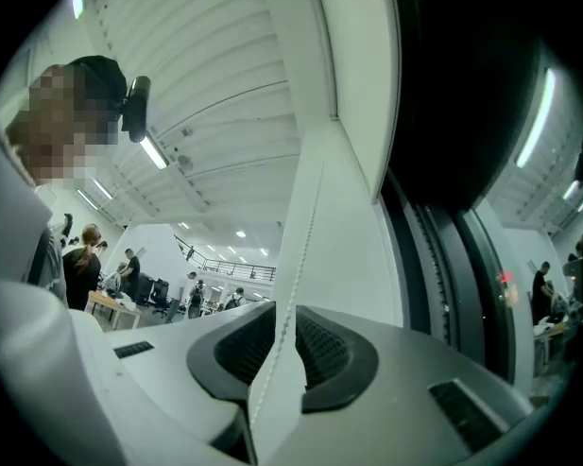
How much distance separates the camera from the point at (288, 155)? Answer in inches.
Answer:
55.1 inches
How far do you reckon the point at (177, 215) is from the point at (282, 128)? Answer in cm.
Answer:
252.4 centimetres
